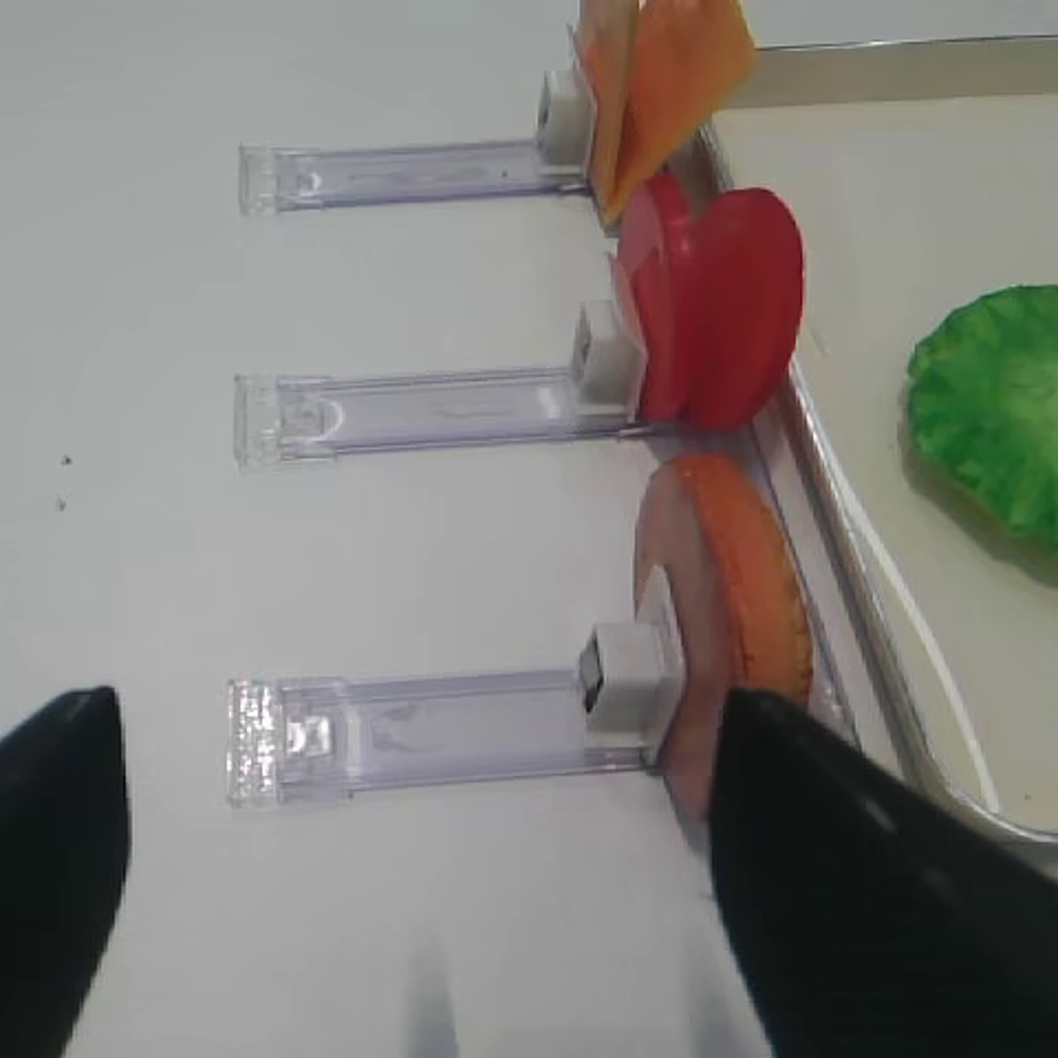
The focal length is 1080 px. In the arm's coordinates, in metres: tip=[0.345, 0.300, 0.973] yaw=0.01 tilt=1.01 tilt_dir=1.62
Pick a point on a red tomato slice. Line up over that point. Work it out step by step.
Red tomato slice: pixel (748, 243)
Going straight down, the gripper lands at: (453, 1047)
Gap right in the picture ≈ 0.103 m
Gap up in the picture ≈ 0.219 m
Picture right, in the arm's axes = (cos(yaw), sin(yaw)) = (cos(0.01), sin(0.01)) = (1.000, 0.010)
Picture up, in the arm's axes = (-sin(yaw), cos(yaw)) = (-0.010, 1.000)
Move = gap right * picture right + gap up * picture up = 0.103 * (1.000, 0.010) + 0.219 * (-0.010, 1.000) = (0.101, 0.220) m
Goal = tip + move = (0.345, 0.300) + (0.101, 0.220) = (0.446, 0.520) m
Distance to move = sqrt(0.101^2 + 0.220^2) = 0.242 m
Already lined up (within 0.02 m)? 0.242 >= 0.02, so no
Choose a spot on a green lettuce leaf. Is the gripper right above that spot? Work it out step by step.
Green lettuce leaf: pixel (1012, 375)
Going straight down, the gripper lands at: (453, 1047)
Gap right in the picture ≈ 0.205 m
Gap up in the picture ≈ 0.208 m
Picture right, in the arm's axes = (cos(yaw), sin(yaw)) = (cos(0.01), sin(0.01)) = (1.000, 0.010)
Picture up, in the arm's axes = (-sin(yaw), cos(yaw)) = (-0.010, 1.000)
Move = gap right * picture right + gap up * picture up = 0.205 * (1.000, 0.010) + 0.208 * (-0.010, 1.000) = (0.203, 0.210) m
Goal = tip + move = (0.345, 0.300) + (0.203, 0.210) = (0.548, 0.510) m
Distance to move = sqrt(0.203^2 + 0.210^2) = 0.292 m
Lined up (within 0.02 m)? 0.292 >= 0.02, so no
